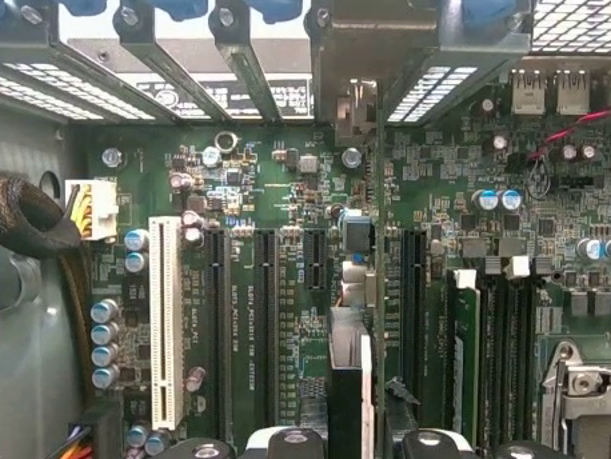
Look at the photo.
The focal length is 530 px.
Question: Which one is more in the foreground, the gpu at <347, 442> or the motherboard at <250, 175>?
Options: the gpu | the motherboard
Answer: the gpu

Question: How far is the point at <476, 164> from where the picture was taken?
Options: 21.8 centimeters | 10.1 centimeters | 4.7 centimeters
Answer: 21.8 centimeters

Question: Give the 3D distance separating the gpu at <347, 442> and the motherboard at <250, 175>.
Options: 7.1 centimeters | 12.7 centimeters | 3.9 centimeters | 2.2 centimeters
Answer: 12.7 centimeters

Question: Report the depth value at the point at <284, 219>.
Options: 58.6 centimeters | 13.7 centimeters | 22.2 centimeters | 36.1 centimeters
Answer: 22.2 centimeters

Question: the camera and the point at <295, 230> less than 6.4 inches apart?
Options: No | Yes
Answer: No

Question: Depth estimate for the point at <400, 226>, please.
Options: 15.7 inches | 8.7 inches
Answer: 8.7 inches

